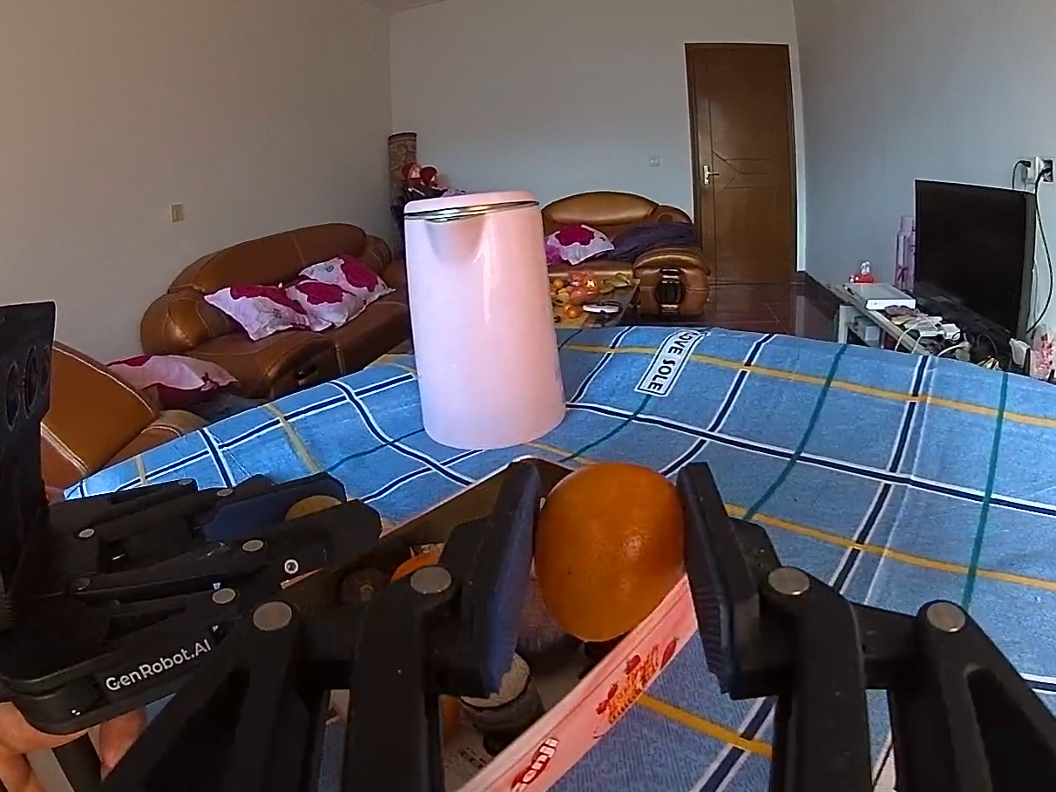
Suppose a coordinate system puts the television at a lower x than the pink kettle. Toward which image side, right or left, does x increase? left
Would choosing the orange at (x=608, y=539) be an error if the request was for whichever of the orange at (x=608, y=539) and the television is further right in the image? yes
